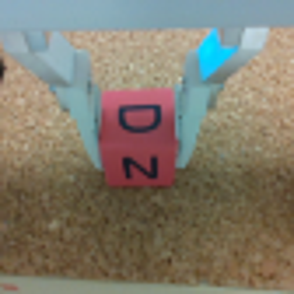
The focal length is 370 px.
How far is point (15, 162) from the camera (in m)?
0.20
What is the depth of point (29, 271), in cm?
16.6
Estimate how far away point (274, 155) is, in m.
0.20
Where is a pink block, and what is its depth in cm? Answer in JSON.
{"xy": [141, 141], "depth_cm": 16.4}
